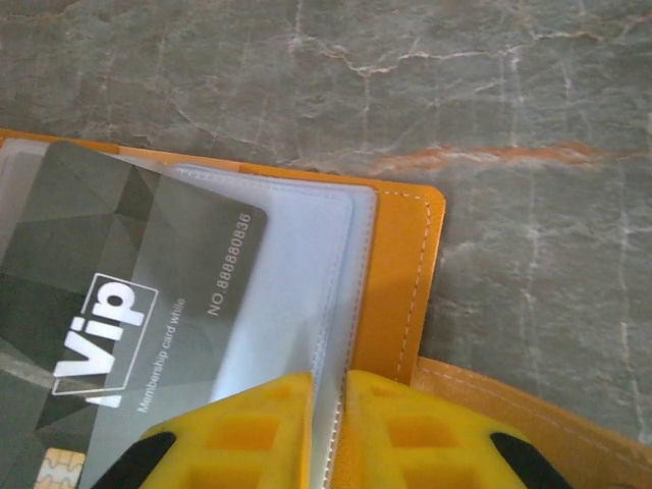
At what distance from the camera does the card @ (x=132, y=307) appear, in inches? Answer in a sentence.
Along the camera's viewing axis, the card @ (x=132, y=307) is 3.8 inches out.
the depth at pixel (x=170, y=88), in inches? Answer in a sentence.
Pixel (x=170, y=88) appears at a camera distance of 5.2 inches.
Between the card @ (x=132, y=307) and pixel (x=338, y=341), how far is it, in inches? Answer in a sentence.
The segment joining pixel (x=338, y=341) and the card @ (x=132, y=307) has a length of 2.0 inches.
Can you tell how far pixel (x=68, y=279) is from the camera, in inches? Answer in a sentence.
The depth of pixel (x=68, y=279) is 3.8 inches.
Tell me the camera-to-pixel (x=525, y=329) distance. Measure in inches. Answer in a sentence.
In camera coordinates, pixel (x=525, y=329) has a depth of 3.6 inches.
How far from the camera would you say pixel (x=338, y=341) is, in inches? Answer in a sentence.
In this image, the depth of pixel (x=338, y=341) is roughly 3.7 inches.
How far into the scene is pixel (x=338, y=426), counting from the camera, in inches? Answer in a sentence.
In camera coordinates, pixel (x=338, y=426) has a depth of 3.6 inches.
